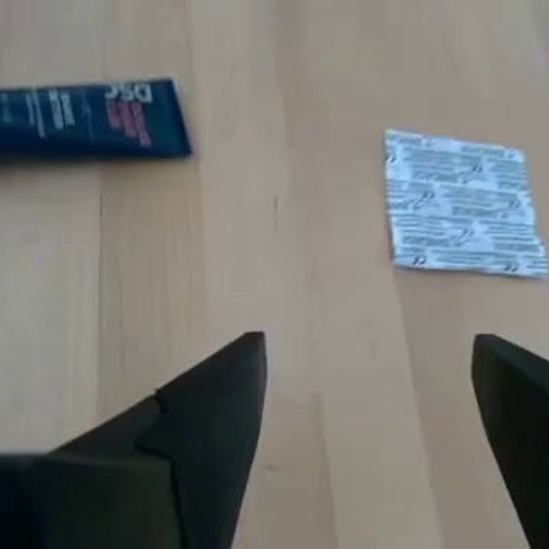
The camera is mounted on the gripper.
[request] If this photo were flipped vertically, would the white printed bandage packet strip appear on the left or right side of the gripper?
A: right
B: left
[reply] A
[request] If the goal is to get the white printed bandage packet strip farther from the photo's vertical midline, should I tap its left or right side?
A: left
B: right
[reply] A
